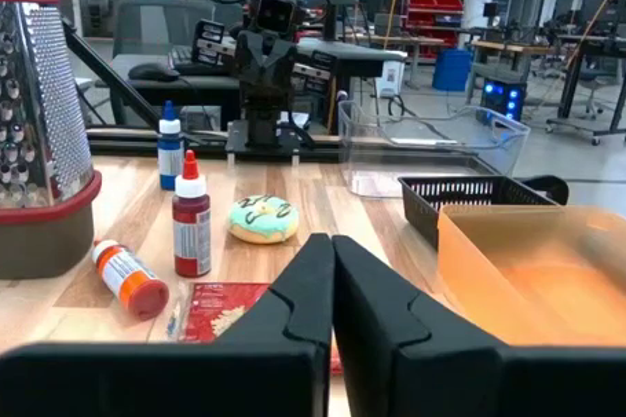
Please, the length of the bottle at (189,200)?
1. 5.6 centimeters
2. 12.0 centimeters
2
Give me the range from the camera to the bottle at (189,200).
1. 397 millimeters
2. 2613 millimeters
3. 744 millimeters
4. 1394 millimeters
1
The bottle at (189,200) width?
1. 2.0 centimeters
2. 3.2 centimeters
2
